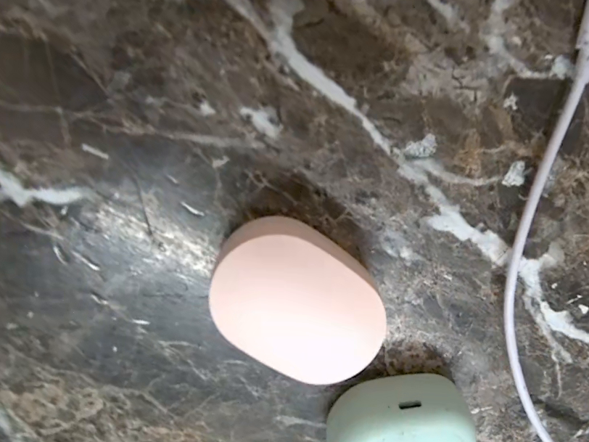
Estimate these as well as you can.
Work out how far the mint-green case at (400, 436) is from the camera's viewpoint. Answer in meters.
0.171 meters
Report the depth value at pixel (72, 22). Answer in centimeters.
15.5 centimeters
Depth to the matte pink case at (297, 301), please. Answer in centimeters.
15.6 centimeters
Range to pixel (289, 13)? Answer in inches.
6.1 inches
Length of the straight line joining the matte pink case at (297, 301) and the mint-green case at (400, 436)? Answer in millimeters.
64 millimeters
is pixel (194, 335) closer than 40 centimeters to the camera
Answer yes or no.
Yes
